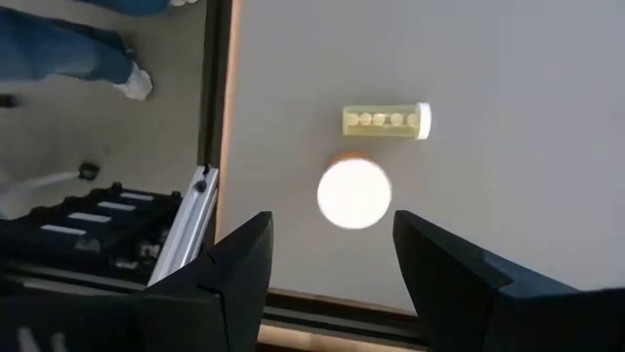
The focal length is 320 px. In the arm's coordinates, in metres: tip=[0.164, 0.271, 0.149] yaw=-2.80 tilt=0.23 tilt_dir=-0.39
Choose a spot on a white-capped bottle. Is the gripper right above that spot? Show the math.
White-capped bottle: pixel (354, 192)
Spot straight below the gripper: (350, 178)
Error right in the picture: about 0.002 m
Error up in the picture: about -0.008 m
Picture right, in the arm's axes = (cos(yaw), sin(yaw)) = (cos(-2.80), sin(-2.80)) = (-0.942, -0.335)
Picture up, in the arm's axes = (-sin(yaw), cos(yaw)) = (0.335, -0.942)
Move = error right * picture right + error up * picture up = 0.002 * (-0.942, -0.335) + (-0.008) * (0.335, -0.942) = (-0.005, 0.007) m
Goal = tip + move = (0.164, 0.271) + (-0.005, 0.007) = (0.159, 0.278) m
Length of the move = sqrt((-0.005)^2 + 0.007^2) = 0.009 m
Lined up (within 0.02 m)? 0.009 < 0.02, so yes
